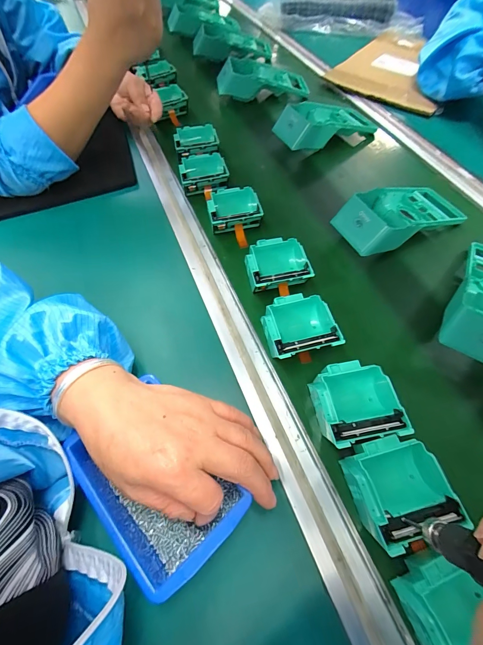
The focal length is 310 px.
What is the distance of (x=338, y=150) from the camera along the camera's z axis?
566 millimetres

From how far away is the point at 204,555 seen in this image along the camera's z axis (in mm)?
222

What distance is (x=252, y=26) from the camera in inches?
34.82

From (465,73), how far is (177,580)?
836mm

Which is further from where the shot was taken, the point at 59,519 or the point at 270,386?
the point at 270,386

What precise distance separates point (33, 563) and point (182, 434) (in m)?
0.115

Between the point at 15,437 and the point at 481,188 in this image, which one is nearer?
the point at 15,437

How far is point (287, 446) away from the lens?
0.303 meters

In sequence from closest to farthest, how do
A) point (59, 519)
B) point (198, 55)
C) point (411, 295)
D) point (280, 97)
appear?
1. point (59, 519)
2. point (411, 295)
3. point (280, 97)
4. point (198, 55)

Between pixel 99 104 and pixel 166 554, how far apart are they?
0.579 m

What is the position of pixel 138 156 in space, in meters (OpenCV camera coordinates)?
(-0.179, -0.288, 0.534)

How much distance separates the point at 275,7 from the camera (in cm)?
84.5

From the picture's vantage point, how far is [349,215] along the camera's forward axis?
41.4cm

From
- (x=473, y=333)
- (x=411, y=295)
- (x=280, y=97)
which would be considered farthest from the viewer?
(x=280, y=97)

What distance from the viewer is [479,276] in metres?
0.383

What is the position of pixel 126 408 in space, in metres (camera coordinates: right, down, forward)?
(-0.089, 0.066, 0.237)

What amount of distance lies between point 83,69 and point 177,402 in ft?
1.476

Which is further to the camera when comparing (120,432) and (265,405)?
(265,405)

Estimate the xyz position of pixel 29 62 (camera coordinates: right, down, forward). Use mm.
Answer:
(-434, -530, 628)

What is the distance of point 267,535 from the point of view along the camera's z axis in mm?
270

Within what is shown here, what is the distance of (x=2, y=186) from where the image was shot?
475mm

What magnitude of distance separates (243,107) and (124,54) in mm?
322

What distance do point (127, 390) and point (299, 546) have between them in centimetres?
19.8
